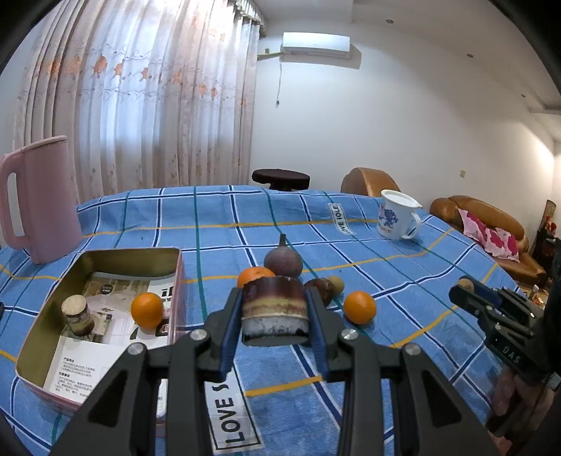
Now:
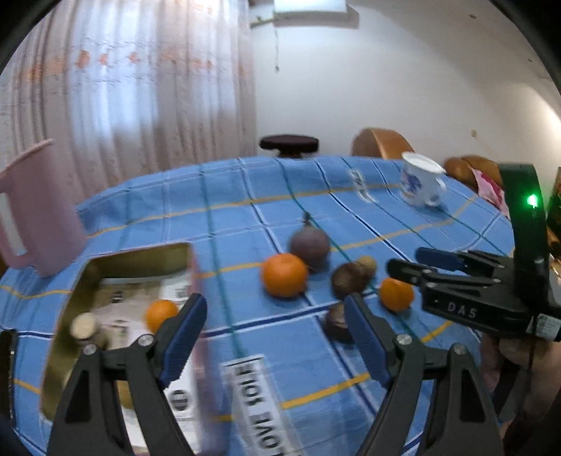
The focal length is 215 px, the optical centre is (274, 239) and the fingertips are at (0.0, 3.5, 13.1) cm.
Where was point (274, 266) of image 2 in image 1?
[247, 275]
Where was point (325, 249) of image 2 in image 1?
[296, 267]
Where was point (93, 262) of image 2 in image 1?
[89, 255]
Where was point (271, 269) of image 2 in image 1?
[244, 277]
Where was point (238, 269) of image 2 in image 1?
[218, 279]
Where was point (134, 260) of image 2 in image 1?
[127, 259]
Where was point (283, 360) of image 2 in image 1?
[248, 355]
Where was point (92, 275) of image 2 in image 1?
[85, 267]
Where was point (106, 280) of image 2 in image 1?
[97, 273]
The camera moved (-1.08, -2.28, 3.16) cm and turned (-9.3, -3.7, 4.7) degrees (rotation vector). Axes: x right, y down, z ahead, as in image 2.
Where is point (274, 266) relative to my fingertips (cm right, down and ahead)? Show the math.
Same point in image 1: (247, 275)
Lens distortion: small
With the camera's turn undone = (247, 275) rotated by (9.3, 3.7, -4.7) degrees = (263, 241)
Parallax in y = 241 - 266 = -25 px
Pixels from centre = 241 - 239 = 2 px
Depth = (focal length × move down - pixels from centre × move ahead) / parallax = (215 × (-2.28) - 2 × 3.16) / (-25) = (-490.2 - 6.32) / (-25) = -496.52 / (-25) = 19.9 cm
Right of the camera = (x - centre x) × depth / focal length = (274 - 274) × 19.9 / 215 = 0.0 cm
Down from the camera = (y - centre y) × depth / focal length = (266 - 239) × 19.9 / 215 = 2.5 cm
From the fingertips = (right, down, depth) - fingertips = (0.0, 2.5, 19.9) - (0.0, 3.5, 13.1) = (0.0, -1.0, 6.8) cm
Between the fingers? no
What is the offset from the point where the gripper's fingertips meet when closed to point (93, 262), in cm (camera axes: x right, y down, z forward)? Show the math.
Same point in image 1: (89, 255)
Lens distortion: too large to triangulate
Depth ≈ 18.9 cm
Right of the camera ≈ -21.7 cm
Down from the camera ≈ 2.8 cm
From the fingertips = (right, down, depth) - fingertips = (-21.7, 2.8, 18.9) - (0.0, 3.5, 13.1) = (-21.7, -0.7, 5.8) cm
Between the fingers? no
